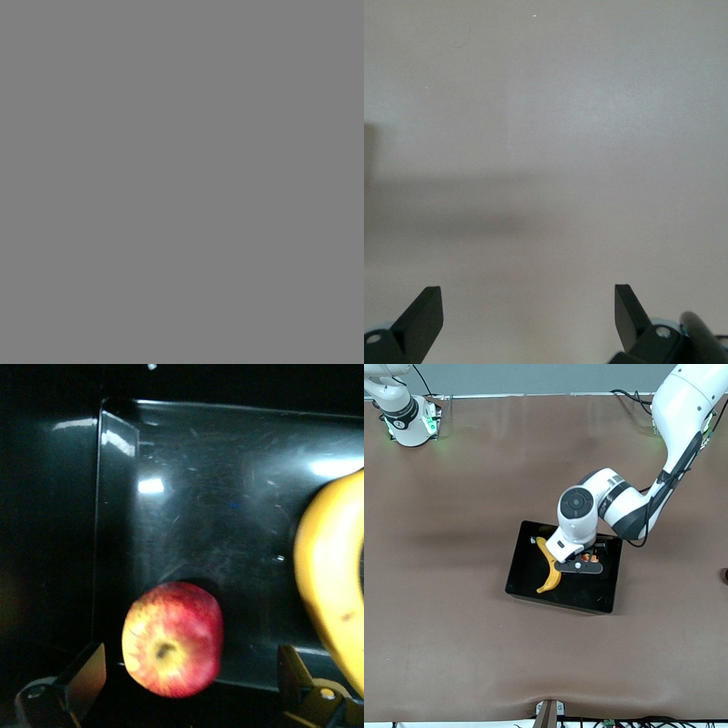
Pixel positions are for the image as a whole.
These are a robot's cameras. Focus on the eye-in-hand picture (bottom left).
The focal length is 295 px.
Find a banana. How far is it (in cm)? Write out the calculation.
Location: (340, 592)
Endpoints: (358, 470), (360, 696)
Size in the image = √((360 − 358)² + (696 − 470)²) = 226 px
Physical size ≈ 15.1 cm
Depth = focal length × physical size ÷ size in the image = 295 × 15.1 ÷ 226 = 19.7 cm
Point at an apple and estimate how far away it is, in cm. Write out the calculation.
Location: (173, 639)
Endpoints: (172, 582), (172, 697)
Size in the image = 697 − 582 = 115 px
Physical size ≈ 7.4 cm
Depth = focal length × physical size ÷ size in the image = 295 × 7.4 ÷ 115 = 19.0 cm
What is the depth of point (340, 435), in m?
0.205
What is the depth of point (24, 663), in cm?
17.8
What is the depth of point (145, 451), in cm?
22.4
